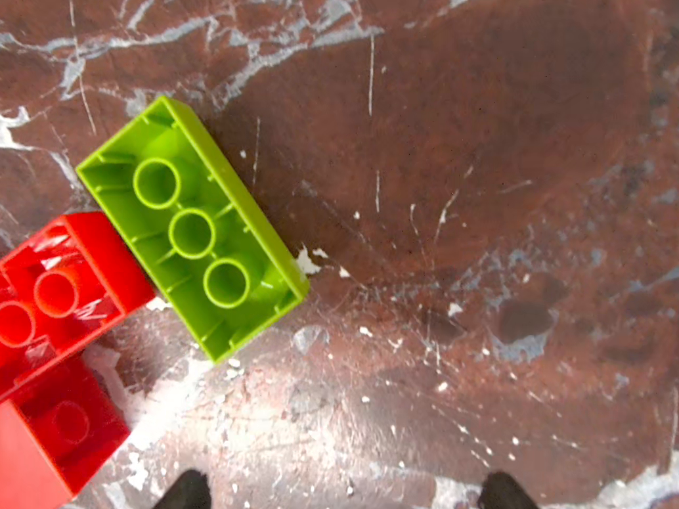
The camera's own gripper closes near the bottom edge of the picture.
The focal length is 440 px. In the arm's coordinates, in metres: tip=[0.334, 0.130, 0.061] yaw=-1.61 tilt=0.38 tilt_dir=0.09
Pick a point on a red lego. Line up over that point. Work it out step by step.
Red lego: at (68, 282)
Where the gripper would land: (351, 383)
Gap right in the image ≈ -0.084 m
Gap up in the image ≈ 0.034 m
Image right, in the arm's axes = (cos(yaw), sin(yaw)) = (cos(-1.61), sin(-1.61)) = (-0.039, -0.999)
Image up, in the arm's axes = (-sin(yaw), cos(yaw)) = (0.999, -0.039)
Move = gap right · image right + gap up · image up = -0.084 · (-0.039, -0.999) + 0.034 · (0.999, -0.039) = (0.037, 0.083) m
Target = tip + move = (0.334, 0.130) + (0.037, 0.083) = (0.371, 0.213) m
Length of the move = √(0.037² + 0.083²) = 0.091 m
Lined up already (within 0.02 m)? 0.091 ≥ 0.02, so no
